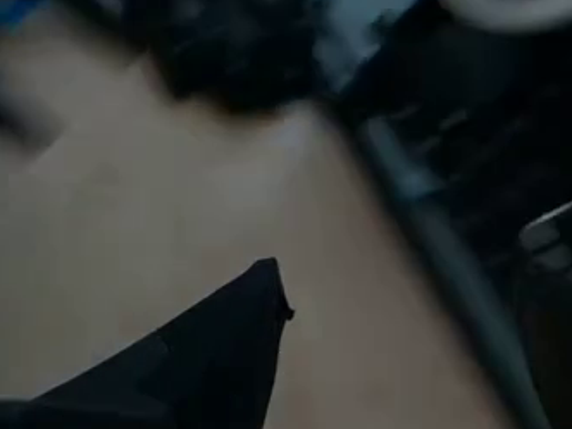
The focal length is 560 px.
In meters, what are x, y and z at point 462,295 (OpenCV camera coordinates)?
(0.128, 0.058, 0.394)

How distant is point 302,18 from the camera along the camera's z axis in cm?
41.2

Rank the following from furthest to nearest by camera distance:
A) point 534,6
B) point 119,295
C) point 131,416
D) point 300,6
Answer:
1. point 300,6
2. point 119,295
3. point 534,6
4. point 131,416

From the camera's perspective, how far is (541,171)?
13.42 inches

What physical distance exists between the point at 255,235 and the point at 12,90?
0.17m

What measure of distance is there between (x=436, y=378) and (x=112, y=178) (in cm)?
24.3

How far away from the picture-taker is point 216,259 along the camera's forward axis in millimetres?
346

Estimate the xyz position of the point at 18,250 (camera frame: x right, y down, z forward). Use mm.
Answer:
(-137, 18, 303)

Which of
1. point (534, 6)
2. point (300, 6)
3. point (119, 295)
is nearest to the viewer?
point (534, 6)

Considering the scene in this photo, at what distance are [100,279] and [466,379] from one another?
0.797 ft

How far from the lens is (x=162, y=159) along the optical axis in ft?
1.20

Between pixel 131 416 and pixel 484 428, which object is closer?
pixel 131 416

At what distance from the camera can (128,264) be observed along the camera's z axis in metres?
0.32

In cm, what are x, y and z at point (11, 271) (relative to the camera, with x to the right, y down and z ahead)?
(-13.8, 2.8, 29.7)

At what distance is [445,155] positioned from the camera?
395 millimetres

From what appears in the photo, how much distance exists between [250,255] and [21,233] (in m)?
0.13

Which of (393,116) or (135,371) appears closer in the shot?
(135,371)

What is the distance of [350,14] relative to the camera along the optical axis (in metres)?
0.46

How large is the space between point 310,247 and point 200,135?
10.8cm

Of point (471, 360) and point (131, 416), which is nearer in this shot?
point (131, 416)

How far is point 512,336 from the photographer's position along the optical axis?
38.2cm

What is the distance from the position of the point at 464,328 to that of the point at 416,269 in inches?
2.11

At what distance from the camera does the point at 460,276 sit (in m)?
0.40
